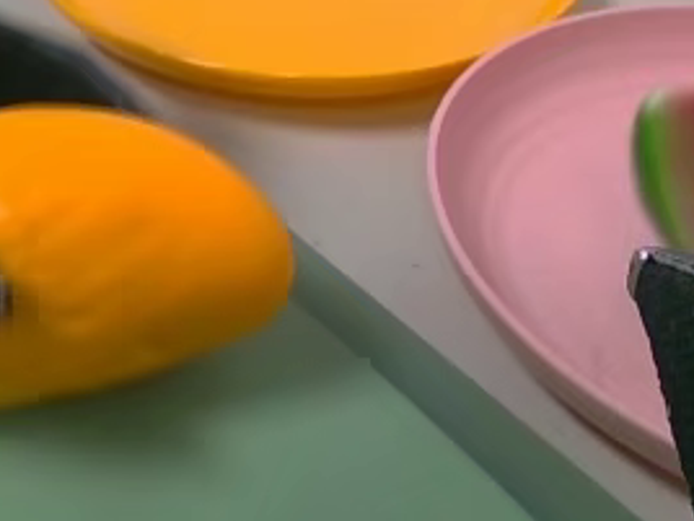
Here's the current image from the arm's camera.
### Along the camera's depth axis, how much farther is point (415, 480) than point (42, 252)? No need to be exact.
Approximately 33 millimeters.

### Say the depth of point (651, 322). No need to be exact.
Approximately 106 millimeters.

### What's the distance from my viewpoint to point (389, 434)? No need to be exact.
Approximately 227 millimeters.

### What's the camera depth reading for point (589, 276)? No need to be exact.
Approximately 266 millimeters.

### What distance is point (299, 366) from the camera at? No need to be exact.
Approximately 237 millimeters.

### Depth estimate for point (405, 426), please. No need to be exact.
Approximately 229 millimeters.

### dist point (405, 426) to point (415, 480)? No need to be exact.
Approximately 14 millimeters.

